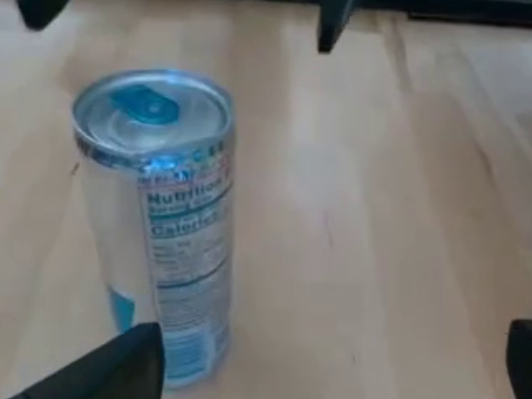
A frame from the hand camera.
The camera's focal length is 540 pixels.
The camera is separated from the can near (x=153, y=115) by 174 millimeters.
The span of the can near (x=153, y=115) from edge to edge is 49 millimeters.
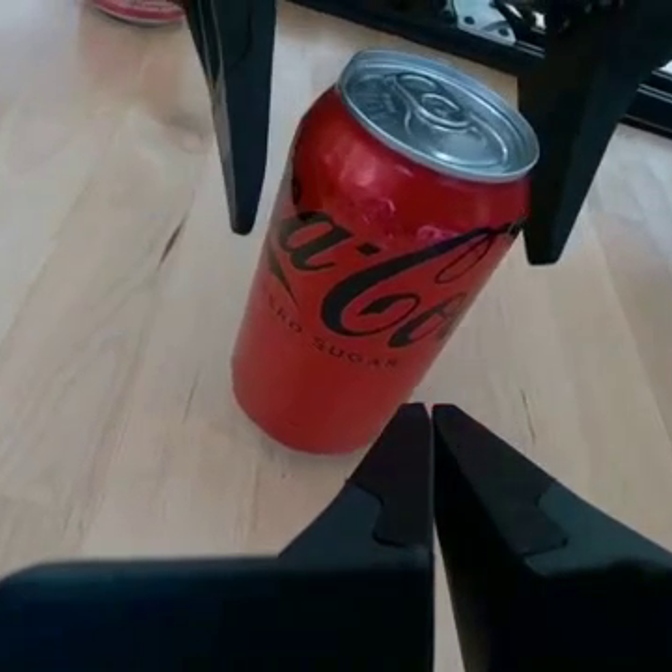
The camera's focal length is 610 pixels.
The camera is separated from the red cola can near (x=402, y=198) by 130 millimeters.
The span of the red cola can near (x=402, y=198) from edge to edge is 56 millimeters.
